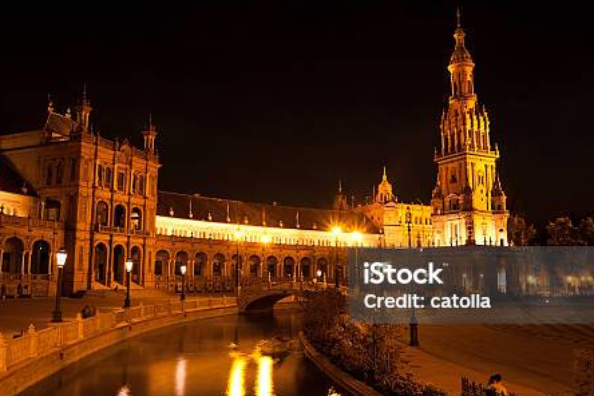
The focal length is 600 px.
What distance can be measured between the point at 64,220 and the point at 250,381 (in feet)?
162

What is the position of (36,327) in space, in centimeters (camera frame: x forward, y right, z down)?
(3182, -1396, 693)

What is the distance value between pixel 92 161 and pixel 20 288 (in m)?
19.9

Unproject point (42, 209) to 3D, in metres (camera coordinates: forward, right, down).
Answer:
(69.42, -29.86, 1.34)

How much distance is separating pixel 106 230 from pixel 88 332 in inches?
1690

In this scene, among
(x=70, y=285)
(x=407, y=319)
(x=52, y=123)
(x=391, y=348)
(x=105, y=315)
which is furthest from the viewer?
(x=52, y=123)

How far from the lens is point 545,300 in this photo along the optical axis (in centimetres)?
7848

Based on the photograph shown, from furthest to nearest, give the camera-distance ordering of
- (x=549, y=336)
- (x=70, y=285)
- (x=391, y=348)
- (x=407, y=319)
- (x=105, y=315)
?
1. (x=70, y=285)
2. (x=407, y=319)
3. (x=549, y=336)
4. (x=105, y=315)
5. (x=391, y=348)

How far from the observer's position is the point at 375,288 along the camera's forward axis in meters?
57.3

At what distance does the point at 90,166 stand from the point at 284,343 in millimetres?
40417

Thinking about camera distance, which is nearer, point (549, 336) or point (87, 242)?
point (549, 336)

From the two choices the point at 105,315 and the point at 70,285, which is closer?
the point at 105,315

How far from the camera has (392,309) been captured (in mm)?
51347

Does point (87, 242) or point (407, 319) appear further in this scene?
point (87, 242)

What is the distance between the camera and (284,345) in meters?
38.7

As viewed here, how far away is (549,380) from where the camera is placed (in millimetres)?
24036

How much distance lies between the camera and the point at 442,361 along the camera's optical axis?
28.2 metres

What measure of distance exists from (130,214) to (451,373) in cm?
5895

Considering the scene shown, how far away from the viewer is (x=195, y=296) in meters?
75.9

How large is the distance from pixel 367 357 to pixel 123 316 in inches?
768

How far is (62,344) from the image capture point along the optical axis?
84.0ft

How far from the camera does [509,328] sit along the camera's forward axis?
46.2 metres

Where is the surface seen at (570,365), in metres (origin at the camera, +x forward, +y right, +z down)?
(28.43, 12.65, 7.78)
